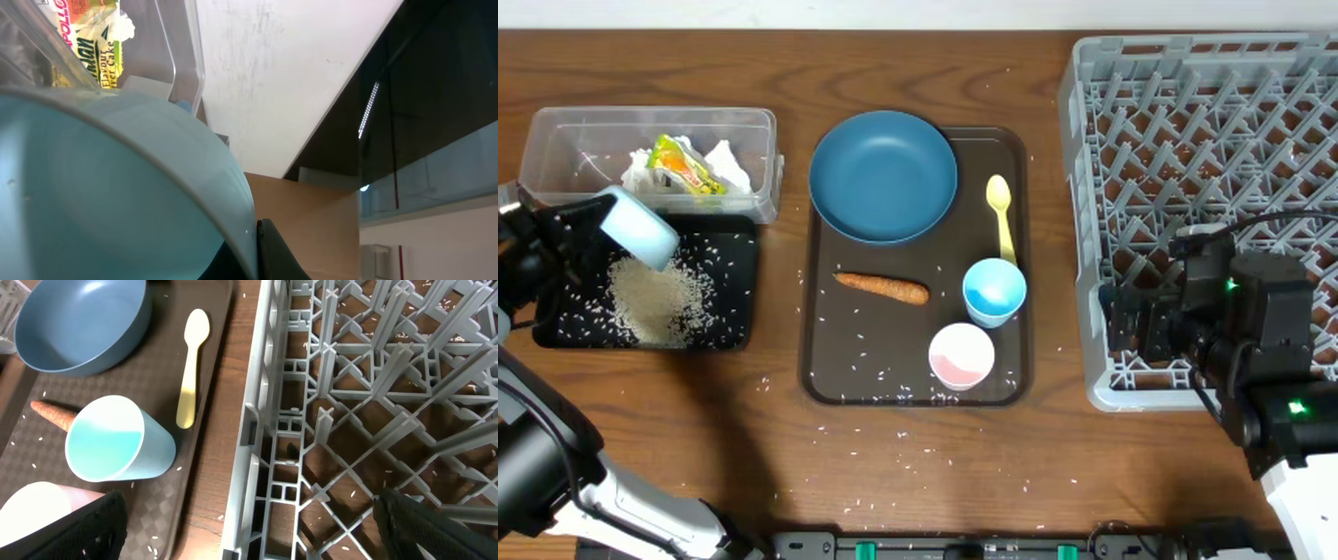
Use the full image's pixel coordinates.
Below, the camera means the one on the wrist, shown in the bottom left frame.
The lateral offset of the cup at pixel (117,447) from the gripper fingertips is 135 millimeters to the left.
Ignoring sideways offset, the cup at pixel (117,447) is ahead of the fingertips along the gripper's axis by 152 millimeters.
